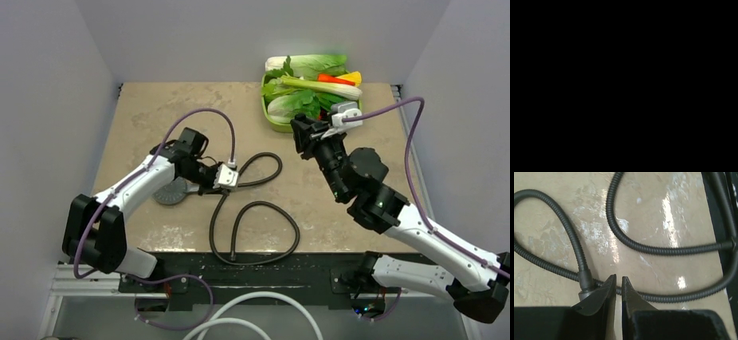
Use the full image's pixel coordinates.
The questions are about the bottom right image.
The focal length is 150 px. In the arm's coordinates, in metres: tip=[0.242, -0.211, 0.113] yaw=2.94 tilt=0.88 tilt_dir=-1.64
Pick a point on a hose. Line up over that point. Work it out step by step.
Hose: at (610, 204)
Going straight down, the gripper lands at: (631, 271)
Offset right in the picture: about -0.034 m
Offset up in the picture: about 0.110 m
Picture right, in the arm's axes = (cos(yaw), sin(yaw)) = (cos(2.94), sin(2.94)) = (-0.980, 0.200)
Picture up, in the arm's axes = (-sin(yaw), cos(yaw)) = (-0.200, -0.980)
Move = offset right * picture right + offset up * picture up = -0.034 * (-0.980, 0.200) + 0.110 * (-0.200, -0.980) = (0.011, -0.115) m
New position = tip + move = (0.242, -0.211) + (0.011, -0.115) = (0.253, -0.326) m
Length of the move = sqrt(0.011^2 + (-0.115)^2) = 0.116 m
Lined up before moving (within 0.02 m)? 0.116 >= 0.02, so no
